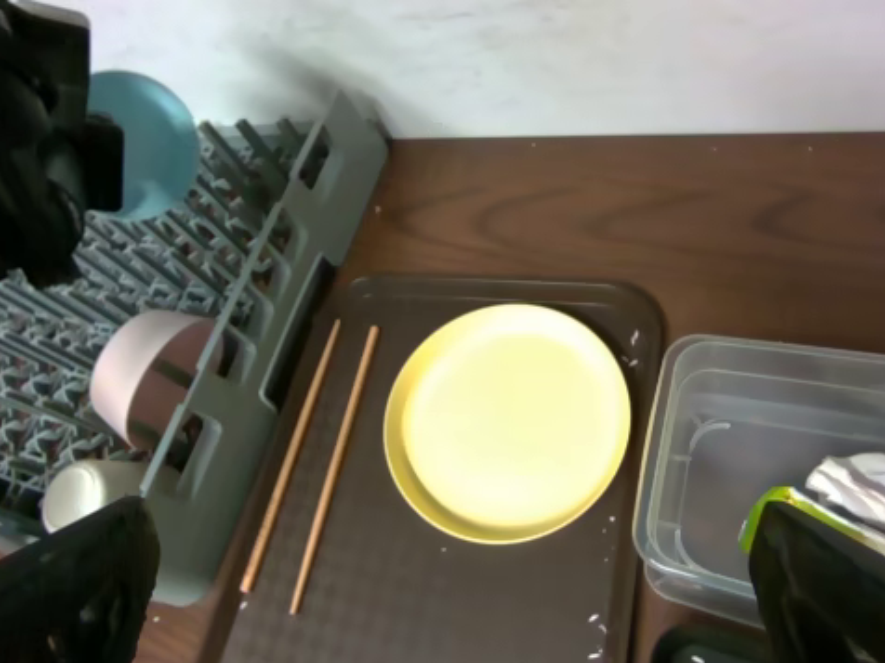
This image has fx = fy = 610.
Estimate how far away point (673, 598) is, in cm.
37.0
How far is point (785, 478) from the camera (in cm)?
38.4
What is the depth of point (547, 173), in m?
0.567
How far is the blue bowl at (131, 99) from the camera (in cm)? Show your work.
Actual size: about 10.6 cm
Opposite edges: (132, 73), (161, 213)
Size in the image = sqrt((161 - 132)^2 + (213 - 73)^2) = 143 px
Depth = focal length * actual size / size in the image = 610 * 10.6 / 143 = 45.2 cm
